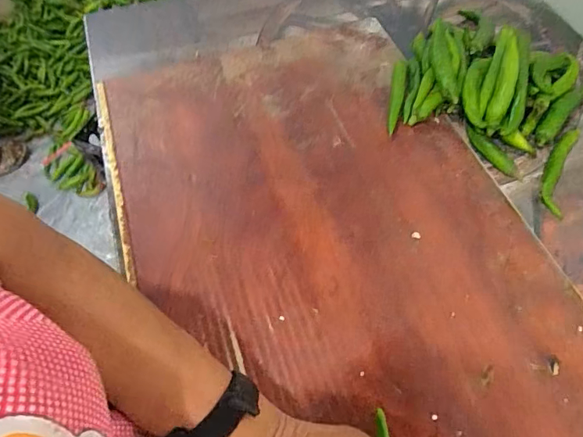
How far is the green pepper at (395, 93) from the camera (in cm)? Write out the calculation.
Endpoints: (400, 59), (392, 135)
Actual span ≈ 9.9 cm
Apparent span = √((400 − 392)² + (135 − 59)²) = 76 px
Focal length ≈ 470 px
Distance = focal length × actual span / apparent span = 470 × 9.9 / 76 = 61.2 cm
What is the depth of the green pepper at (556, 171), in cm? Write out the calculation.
Endpoints: (574, 127), (555, 216)
Actual span ≈ 10.8 cm
Apparent span = √((574 − 555)² + (216 − 127)²) = 91 px
Distance = focal length × actual span / apparent span = 470 × 10.8 / 91 = 55.8 cm
